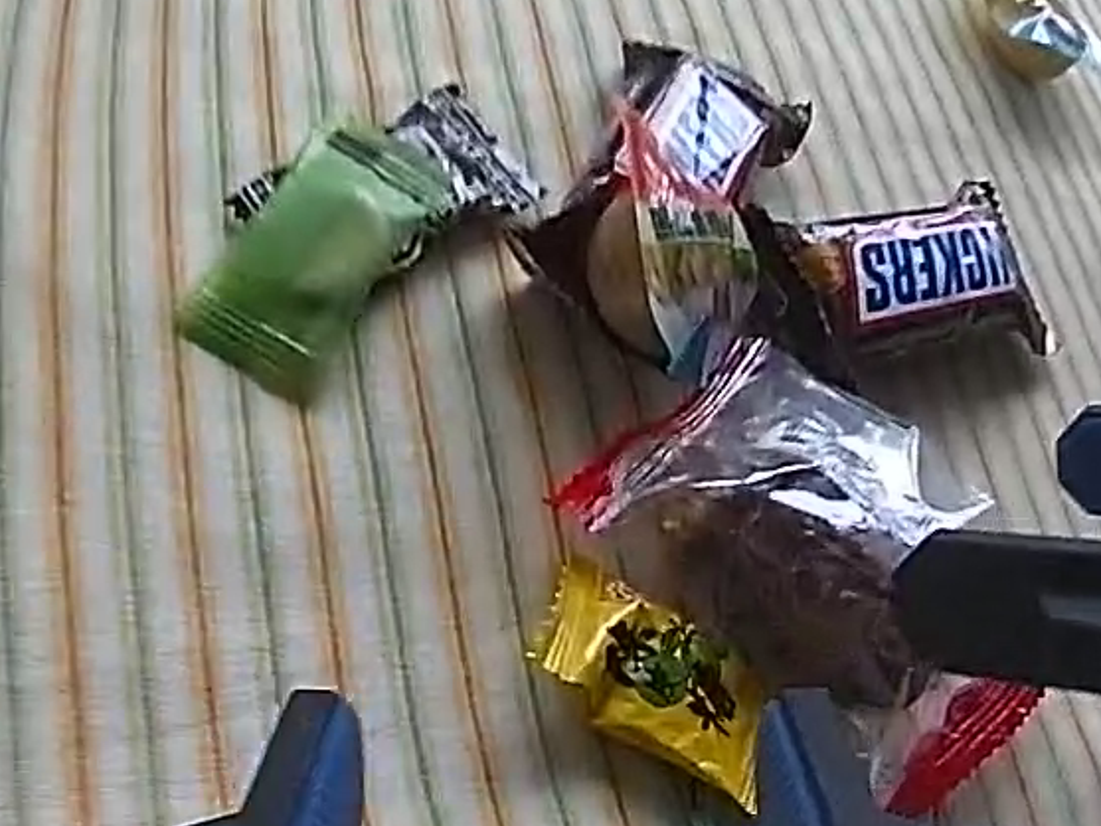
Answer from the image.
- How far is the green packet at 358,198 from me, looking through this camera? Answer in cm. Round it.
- Looks like 19 cm.
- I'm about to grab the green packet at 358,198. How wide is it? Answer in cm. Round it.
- Maybe 2 cm.
